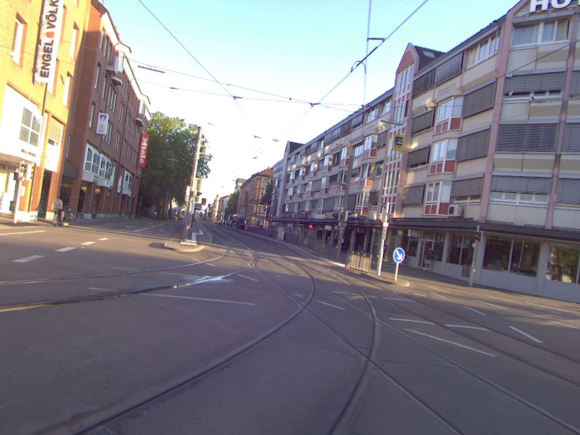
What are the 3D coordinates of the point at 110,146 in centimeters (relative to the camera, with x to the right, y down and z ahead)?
(-1922, -730, 4122)

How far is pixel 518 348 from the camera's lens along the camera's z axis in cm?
774

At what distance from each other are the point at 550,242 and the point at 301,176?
47.6 m

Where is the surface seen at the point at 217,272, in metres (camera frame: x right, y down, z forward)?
(-2.17, 1.57, 11.71)

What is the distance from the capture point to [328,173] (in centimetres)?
5627

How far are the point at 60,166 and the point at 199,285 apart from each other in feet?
76.2

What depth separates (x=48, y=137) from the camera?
23818 millimetres

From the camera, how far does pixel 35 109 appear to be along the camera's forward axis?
21.2m

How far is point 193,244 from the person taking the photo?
2125 cm

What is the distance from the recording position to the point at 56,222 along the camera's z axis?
2303cm

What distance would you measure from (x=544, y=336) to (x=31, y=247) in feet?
44.6

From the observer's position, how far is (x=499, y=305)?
15.4m

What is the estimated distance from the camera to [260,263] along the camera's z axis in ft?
54.4

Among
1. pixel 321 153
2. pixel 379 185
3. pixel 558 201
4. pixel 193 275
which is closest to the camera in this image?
pixel 193 275

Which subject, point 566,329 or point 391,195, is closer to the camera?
point 566,329

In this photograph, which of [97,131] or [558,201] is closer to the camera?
[558,201]

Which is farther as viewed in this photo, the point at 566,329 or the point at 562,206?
the point at 562,206

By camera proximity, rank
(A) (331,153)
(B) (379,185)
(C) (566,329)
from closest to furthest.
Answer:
1. (C) (566,329)
2. (B) (379,185)
3. (A) (331,153)

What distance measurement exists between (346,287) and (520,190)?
1701cm

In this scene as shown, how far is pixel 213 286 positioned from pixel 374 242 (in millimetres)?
33158

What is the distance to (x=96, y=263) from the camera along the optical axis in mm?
9850

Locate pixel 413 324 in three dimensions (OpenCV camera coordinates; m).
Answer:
(2.49, 2.10, 8.36)

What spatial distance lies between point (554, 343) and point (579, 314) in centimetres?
1121
